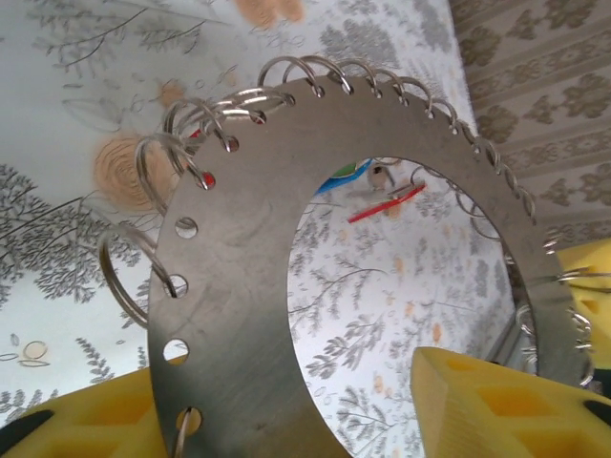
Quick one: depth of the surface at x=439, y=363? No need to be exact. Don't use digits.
Seventy-nine millimetres.
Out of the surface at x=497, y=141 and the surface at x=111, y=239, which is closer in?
The surface at x=111, y=239.
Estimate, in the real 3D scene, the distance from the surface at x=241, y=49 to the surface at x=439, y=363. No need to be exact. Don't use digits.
Two hundred fifty millimetres.
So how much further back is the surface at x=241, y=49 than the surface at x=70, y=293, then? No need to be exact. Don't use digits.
Ninety-six millimetres.
